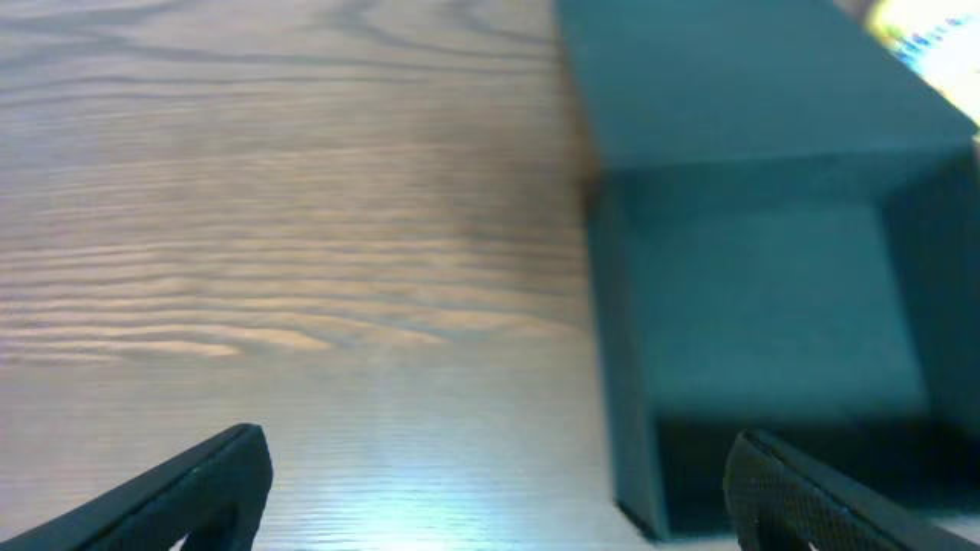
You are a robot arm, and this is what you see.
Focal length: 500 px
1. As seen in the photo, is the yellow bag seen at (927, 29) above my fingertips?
Yes
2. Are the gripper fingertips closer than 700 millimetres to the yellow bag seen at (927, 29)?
Yes
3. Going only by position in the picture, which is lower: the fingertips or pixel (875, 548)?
Pixel (875, 548)
